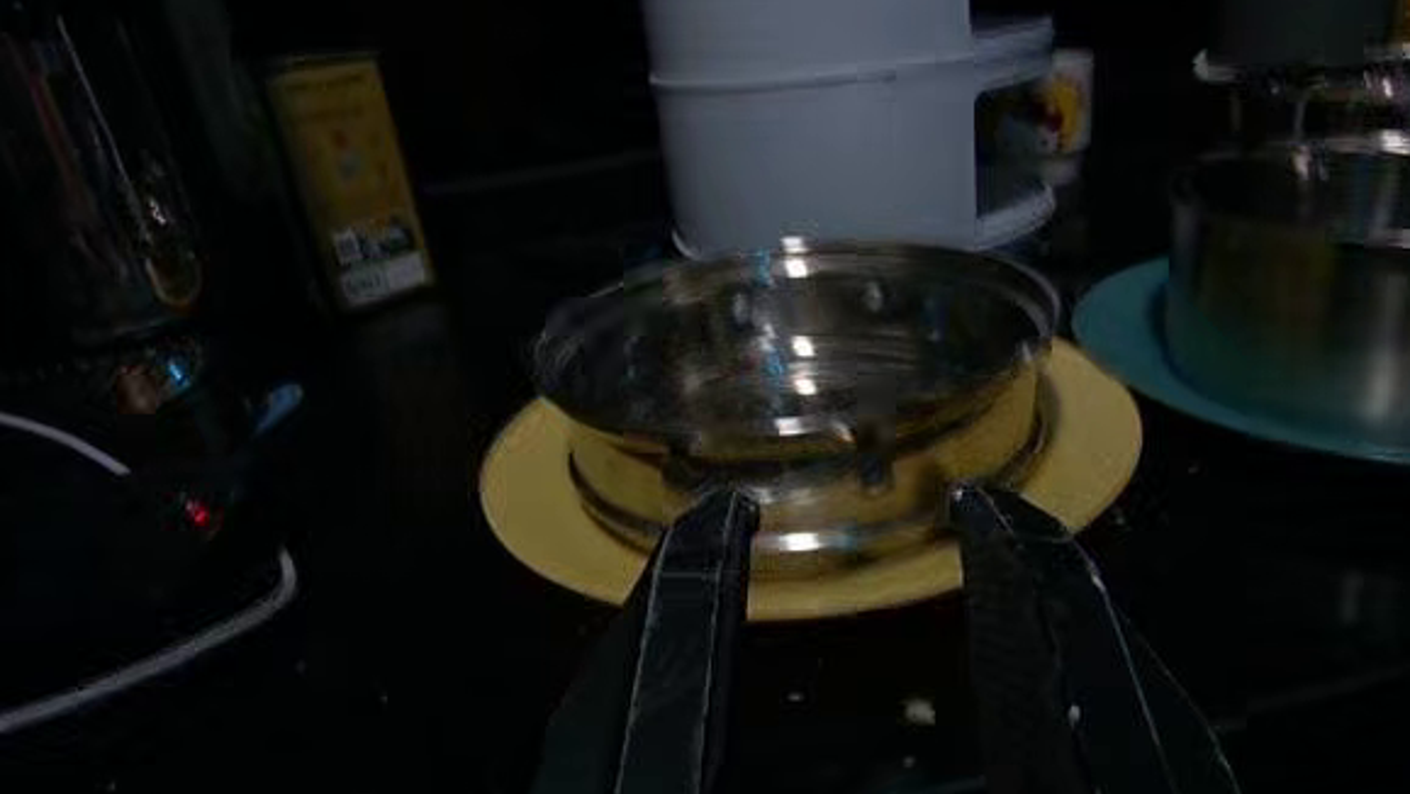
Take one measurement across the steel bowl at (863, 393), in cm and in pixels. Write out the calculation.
Physical span ≈ 14.0 cm
Opposite edges: (571, 451), (1039, 359)
Span in pixels = sqrt((1039 - 571)^2 + (451 - 359)^2) = 477 px
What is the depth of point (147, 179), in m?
0.45
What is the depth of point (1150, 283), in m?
0.43
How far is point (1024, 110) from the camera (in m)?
0.67
